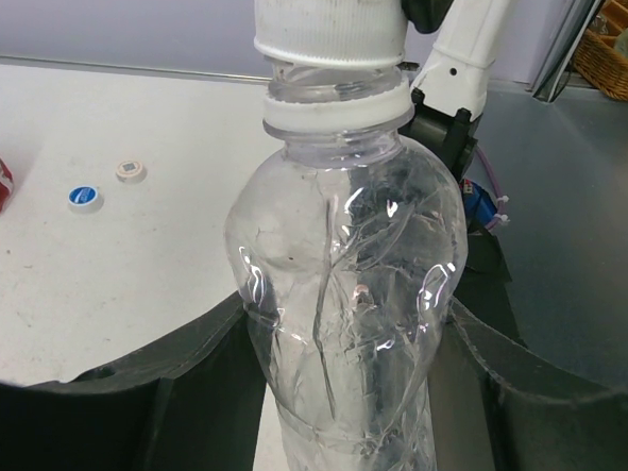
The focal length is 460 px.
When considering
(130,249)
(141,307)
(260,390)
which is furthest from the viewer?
(130,249)

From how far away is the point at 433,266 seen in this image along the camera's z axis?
0.100 m

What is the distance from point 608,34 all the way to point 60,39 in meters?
0.936

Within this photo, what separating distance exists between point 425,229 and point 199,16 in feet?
2.255

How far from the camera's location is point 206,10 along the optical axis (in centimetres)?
67.3

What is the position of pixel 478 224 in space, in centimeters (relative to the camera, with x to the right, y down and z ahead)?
(19.6, -1.3, 52.8)

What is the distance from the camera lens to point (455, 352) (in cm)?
9.3

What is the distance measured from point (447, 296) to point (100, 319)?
1.311ft

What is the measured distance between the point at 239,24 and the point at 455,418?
2.309 feet

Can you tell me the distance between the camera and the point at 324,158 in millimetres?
90

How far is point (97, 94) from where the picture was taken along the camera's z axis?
2.093ft

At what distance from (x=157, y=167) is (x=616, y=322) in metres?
0.542

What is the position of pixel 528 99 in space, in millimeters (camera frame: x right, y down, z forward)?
(350, -222, 714)

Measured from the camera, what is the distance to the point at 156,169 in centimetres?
55.7

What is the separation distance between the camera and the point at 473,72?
380 mm

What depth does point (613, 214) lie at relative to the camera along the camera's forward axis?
1.834 ft

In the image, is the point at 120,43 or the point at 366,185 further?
the point at 120,43

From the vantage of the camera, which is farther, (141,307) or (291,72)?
(141,307)

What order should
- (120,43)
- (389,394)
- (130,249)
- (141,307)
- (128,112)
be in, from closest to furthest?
(389,394) → (141,307) → (130,249) → (128,112) → (120,43)

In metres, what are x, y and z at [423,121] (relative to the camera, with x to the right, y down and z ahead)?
(0.101, -0.104, 0.415)

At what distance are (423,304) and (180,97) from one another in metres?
0.618

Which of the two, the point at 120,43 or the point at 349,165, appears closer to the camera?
the point at 349,165

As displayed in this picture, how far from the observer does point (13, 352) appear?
0.410 metres
